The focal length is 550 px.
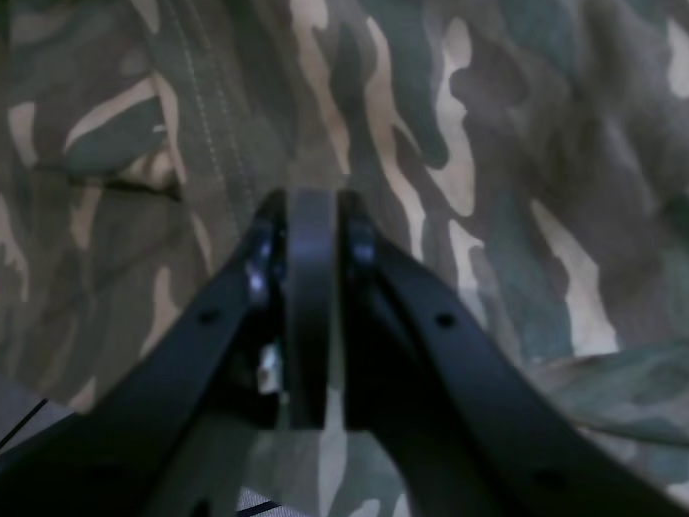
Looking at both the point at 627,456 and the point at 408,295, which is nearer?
the point at 408,295

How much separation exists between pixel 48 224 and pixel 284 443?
4.46 inches

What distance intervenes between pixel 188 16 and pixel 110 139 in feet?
0.156

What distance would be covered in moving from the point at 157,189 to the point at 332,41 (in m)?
0.072

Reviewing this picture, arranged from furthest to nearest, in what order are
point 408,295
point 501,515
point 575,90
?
point 575,90 > point 408,295 > point 501,515

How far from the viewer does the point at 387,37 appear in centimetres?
15.4

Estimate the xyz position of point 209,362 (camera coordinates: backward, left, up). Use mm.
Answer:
(-72, 18, -14)

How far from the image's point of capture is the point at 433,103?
0.509 ft

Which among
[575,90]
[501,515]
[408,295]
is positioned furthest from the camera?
[575,90]

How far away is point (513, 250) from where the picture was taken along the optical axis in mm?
156

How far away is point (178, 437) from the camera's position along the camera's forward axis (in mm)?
61

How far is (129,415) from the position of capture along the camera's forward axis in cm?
6.3

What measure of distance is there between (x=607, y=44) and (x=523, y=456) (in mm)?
122

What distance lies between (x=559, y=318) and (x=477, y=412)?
0.102 meters

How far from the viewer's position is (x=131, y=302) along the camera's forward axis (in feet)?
0.609

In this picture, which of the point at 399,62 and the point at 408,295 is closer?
the point at 408,295

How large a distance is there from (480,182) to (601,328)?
0.172ft

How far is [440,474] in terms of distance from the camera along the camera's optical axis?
0.071m

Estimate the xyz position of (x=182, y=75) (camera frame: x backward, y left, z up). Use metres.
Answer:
(-0.159, 0.047, 0.053)

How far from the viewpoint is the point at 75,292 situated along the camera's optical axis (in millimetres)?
191

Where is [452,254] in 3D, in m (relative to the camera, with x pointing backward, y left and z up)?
(-0.161, -0.031, 0.001)

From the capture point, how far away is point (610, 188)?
0.147m

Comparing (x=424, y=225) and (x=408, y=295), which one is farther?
(x=424, y=225)
